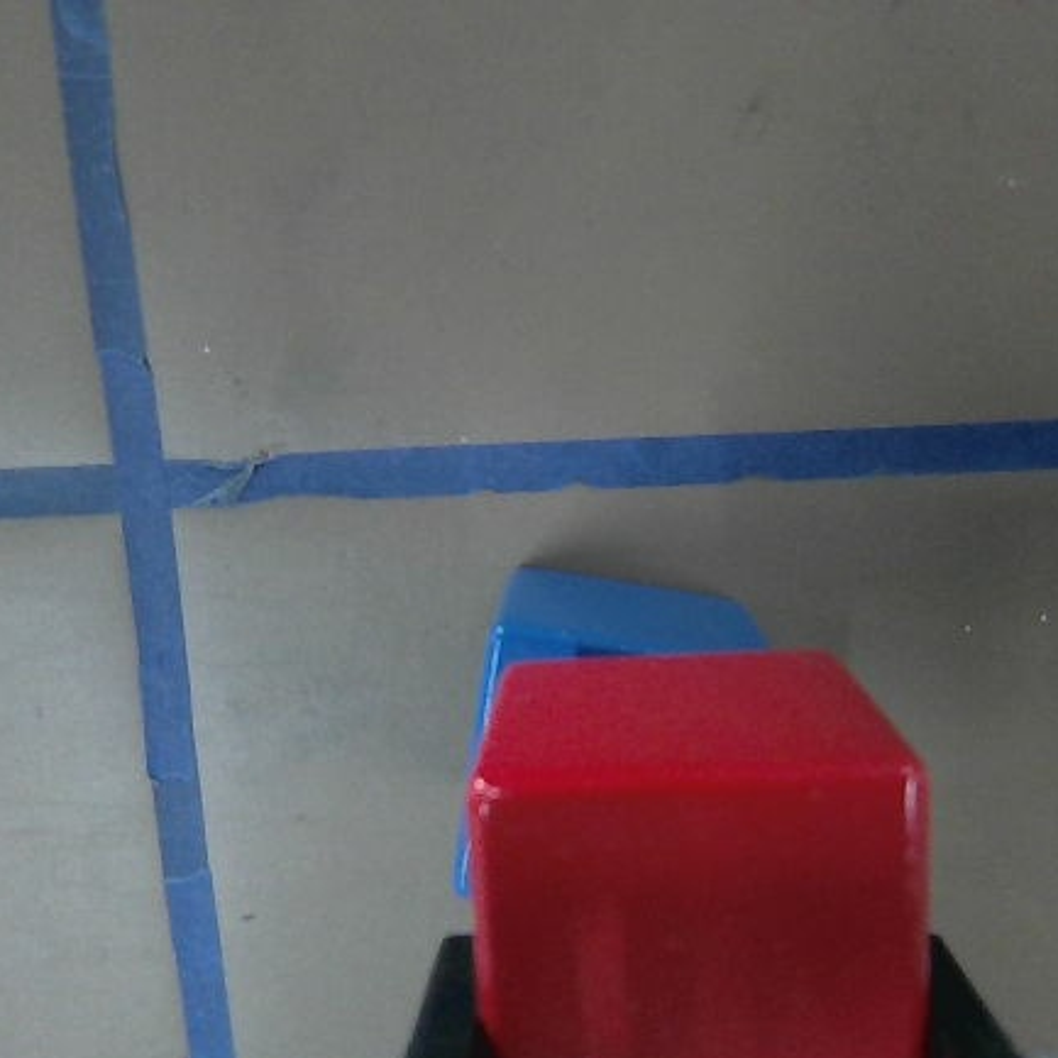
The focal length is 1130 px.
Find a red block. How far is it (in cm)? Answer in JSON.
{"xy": [702, 824], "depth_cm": 12.1}
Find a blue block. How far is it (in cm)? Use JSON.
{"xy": [555, 616], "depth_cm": 19.5}
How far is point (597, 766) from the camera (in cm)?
12.4
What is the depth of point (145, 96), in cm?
21.1
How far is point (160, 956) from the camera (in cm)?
24.7
